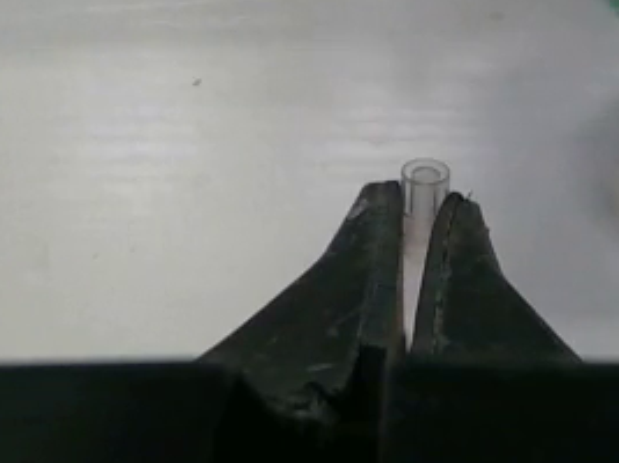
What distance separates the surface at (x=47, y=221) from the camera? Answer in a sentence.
Along the camera's viewing axis, the surface at (x=47, y=221) is 22cm out.
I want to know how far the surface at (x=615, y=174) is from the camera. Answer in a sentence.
From the lens, the surface at (x=615, y=174) is about 20cm away.
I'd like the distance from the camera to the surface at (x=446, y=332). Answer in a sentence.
From the lens, the surface at (x=446, y=332) is about 9cm away.
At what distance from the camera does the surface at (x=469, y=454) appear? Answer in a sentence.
The surface at (x=469, y=454) appears at a camera distance of 3cm.
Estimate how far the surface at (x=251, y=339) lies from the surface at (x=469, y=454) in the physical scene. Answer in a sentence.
The estimated distance from the surface at (x=251, y=339) to the surface at (x=469, y=454) is 6cm.
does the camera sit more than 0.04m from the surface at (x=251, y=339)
Yes
